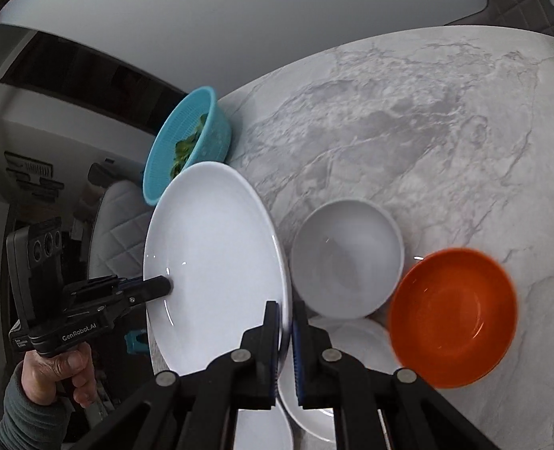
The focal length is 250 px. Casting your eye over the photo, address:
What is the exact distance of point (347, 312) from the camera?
0.661 ft

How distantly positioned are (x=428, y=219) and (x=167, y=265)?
0.824ft

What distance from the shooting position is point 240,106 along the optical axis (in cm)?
46.6

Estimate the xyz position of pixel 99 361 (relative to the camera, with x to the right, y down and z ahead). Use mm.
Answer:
(-3293, 2400, 3053)

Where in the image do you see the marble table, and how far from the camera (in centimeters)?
[421,130], 23.1 centimeters

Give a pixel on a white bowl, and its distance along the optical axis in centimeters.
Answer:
(347, 259), 25.3 centimeters

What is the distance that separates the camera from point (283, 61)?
32.26 inches

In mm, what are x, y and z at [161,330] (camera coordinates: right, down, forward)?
(-105, 93, 187)

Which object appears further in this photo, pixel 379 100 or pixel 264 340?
pixel 379 100

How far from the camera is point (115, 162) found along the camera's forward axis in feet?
5.747

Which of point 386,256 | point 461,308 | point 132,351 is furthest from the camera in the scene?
point 132,351

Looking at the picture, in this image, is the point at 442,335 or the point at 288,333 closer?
the point at 288,333

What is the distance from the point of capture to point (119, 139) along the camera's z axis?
5.419ft

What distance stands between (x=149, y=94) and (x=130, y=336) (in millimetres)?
3323

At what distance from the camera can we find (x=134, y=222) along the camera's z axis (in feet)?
2.470

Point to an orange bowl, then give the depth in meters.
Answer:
[455,319], 0.162 meters

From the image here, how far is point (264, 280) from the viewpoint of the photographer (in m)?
0.130

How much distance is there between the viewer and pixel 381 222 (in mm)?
202

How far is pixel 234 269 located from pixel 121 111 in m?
3.755

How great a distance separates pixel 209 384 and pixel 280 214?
280 millimetres
